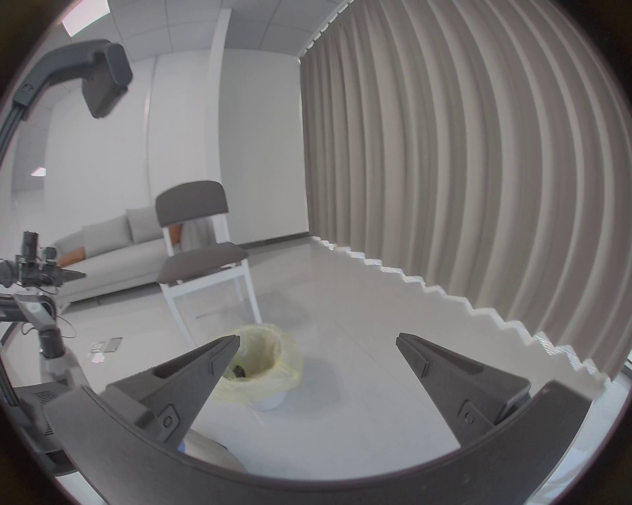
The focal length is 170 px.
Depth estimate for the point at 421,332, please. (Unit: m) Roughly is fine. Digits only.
0.7
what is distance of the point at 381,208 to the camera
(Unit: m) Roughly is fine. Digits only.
1.3
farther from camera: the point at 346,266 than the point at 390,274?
yes
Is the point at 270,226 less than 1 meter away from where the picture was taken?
no
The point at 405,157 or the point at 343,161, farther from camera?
point at 343,161
